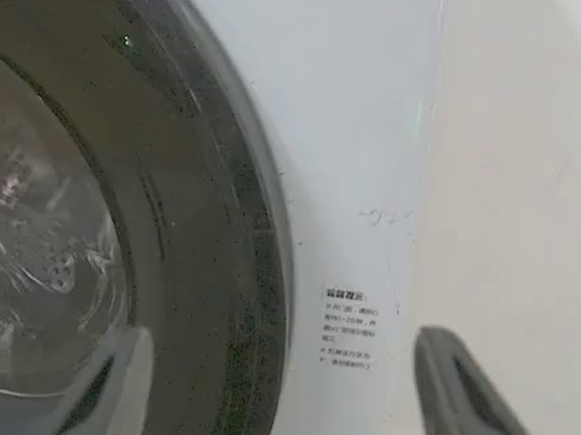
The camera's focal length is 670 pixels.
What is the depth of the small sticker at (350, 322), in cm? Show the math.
Actual size: about 4.5 cm
Edge pixels: (346, 367), (354, 290)
Size in the image = sqrt((354 - 346)^2 + (367 - 290)^2) = 77 px
Depth = focal length * actual size / size in the image = 670 * 4.5 / 77 = 39.2 cm
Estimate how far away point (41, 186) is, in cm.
42.4
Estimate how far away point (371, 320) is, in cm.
36.4
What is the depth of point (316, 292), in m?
0.365
